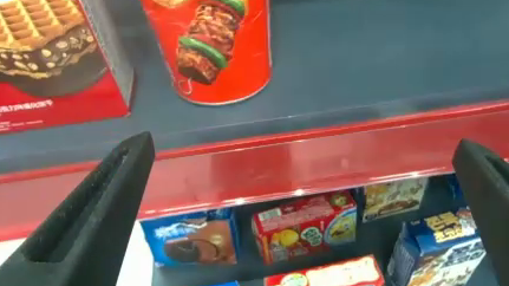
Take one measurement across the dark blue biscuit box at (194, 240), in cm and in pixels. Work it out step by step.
Actual span ≈ 13.1 cm
Opposite edges: (150, 247), (236, 234)
Apparent span = √((236 − 150)² + (247 − 234)²) = 87 px
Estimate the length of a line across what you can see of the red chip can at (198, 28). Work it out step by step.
Actual span ≈ 6.1 cm
Opposite edges: (154, 30), (268, 26)
Apparent span = √((268 − 154)² + (30 − 26)²) = 114 px
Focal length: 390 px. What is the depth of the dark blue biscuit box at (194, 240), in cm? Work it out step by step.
Depth = focal length × actual span / apparent span = 390 × 13.1 / 87 = 58.7 cm
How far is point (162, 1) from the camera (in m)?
0.188
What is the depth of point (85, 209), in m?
0.093
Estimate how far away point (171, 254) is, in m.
0.579
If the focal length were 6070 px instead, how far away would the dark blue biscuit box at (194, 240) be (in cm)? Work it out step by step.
Depth = focal length × actual span / apparent span = 6070 × 13.1 / 87 = 914.0 cm
